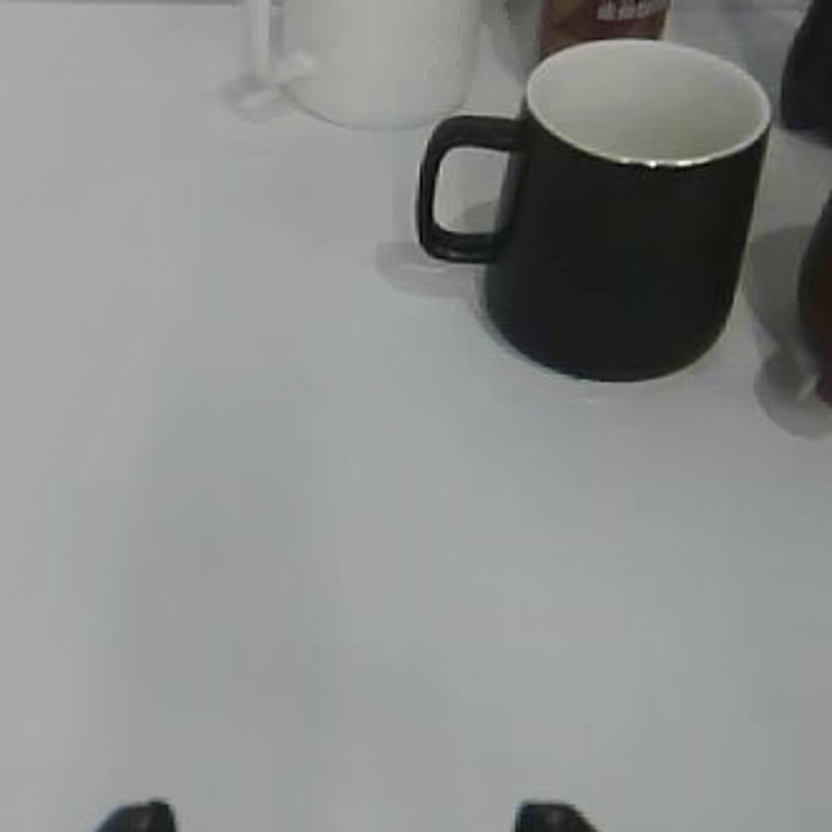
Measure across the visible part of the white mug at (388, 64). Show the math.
True size ≈ 10.0 cm
Edge pixels: (252, 64), (471, 64)
Size in pixels = 471 − 252 = 219 px
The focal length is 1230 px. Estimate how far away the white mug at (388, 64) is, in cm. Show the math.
Depth = focal length × true size / size in pixels = 1230 × 10.0 / 219 = 56.2 cm
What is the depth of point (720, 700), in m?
0.345
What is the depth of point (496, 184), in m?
0.522
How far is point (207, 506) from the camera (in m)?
0.396
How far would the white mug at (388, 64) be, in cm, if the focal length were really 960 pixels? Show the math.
Depth = focal length × true size / size in pixels = 960 × 10.0 / 219 = 43.8 cm
